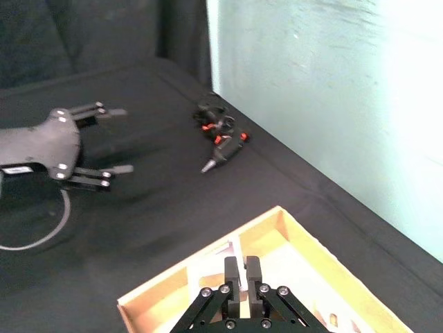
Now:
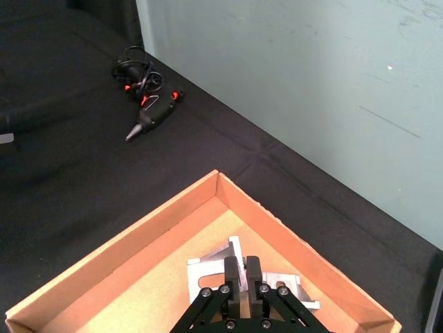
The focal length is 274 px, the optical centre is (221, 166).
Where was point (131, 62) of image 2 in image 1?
[210, 108]
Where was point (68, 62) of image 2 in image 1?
[156, 103]
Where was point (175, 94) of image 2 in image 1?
[244, 135]
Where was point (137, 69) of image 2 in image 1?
[214, 113]
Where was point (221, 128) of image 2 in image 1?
[282, 168]
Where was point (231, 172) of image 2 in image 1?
[291, 208]
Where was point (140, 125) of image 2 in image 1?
[214, 161]
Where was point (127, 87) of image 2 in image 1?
[204, 127]
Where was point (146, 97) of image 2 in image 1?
[220, 137]
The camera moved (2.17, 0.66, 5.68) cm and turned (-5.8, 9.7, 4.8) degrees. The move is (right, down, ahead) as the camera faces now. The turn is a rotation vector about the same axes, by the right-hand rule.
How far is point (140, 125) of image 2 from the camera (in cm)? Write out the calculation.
Match in image 1: (214, 161)
Lens distortion: small
Corrected for the turn = (214, 161) rotated by (5.8, -9.7, -4.8) degrees = (165, 135)
Shift in x = 165 - 140 = 25 px
Pixels from centre = 165 - 221 = -56 px
Depth = (focal length × move right - pixels from centre × move ahead) / shift = (274 × 2.17 - (-56) × 5.68) / 25 = (594.58 - (-318.08)) / 25 = 912.66 / 25 = 36.5 cm
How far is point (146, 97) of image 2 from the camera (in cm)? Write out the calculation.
Match in image 1: (220, 137)
Lens distortion: small
Corrected for the turn = (220, 137) rotated by (5.8, -9.7, -4.8) degrees = (169, 110)
Shift in x = 169 - 146 = 23 px
Pixels from centre = 169 - 221 = -52 px
Depth = (focal length × move right - pixels from centre × move ahead) / shift = (274 × 2.17 - (-52) × 5.68) / 23 = (594.58 - (-295.36)) / 23 = 889.94 / 23 = 38.7 cm
